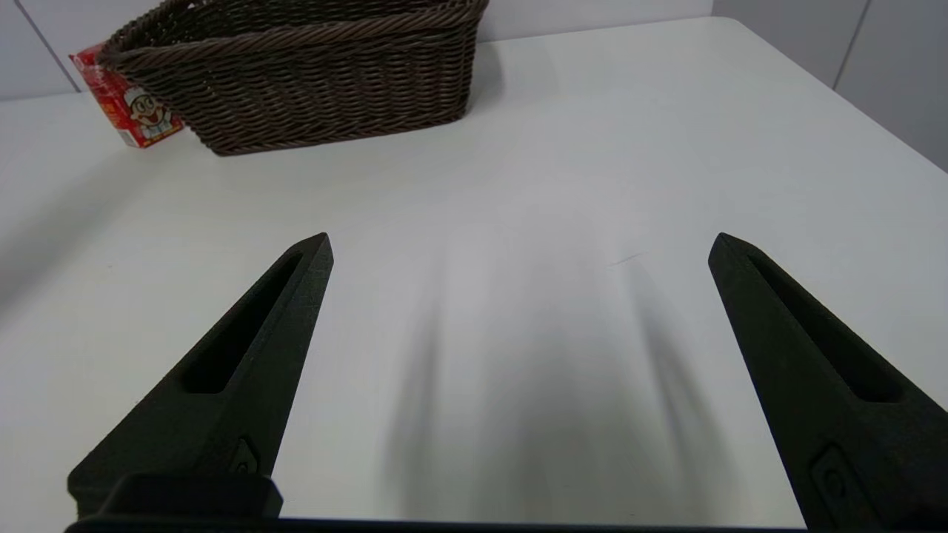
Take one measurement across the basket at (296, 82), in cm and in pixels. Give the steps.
Actual size ≈ 25.5 cm
Opposite edges: (125, 78), (471, 78)
Apparent size = 471 - 125 = 346 px
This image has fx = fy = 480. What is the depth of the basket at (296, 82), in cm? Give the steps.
Distance = focal length × actual size / apparent size = 480 × 25.5 / 346 = 35.4 cm
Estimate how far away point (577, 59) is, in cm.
48.8
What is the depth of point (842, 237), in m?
0.259
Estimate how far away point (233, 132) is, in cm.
39.0
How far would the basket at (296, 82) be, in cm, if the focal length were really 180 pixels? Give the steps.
Distance = focal length × actual size / apparent size = 180 × 25.5 / 346 = 13.3 cm
